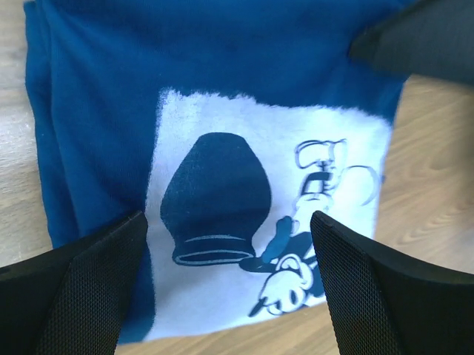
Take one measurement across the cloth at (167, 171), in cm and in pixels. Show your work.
Real size ≈ 22.0 cm
Endpoints: (40, 171), (382, 171)
Size in the image = 382 − 40 = 342 px
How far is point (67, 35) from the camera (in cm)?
11.9
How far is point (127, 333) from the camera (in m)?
0.15
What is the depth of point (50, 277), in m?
0.07
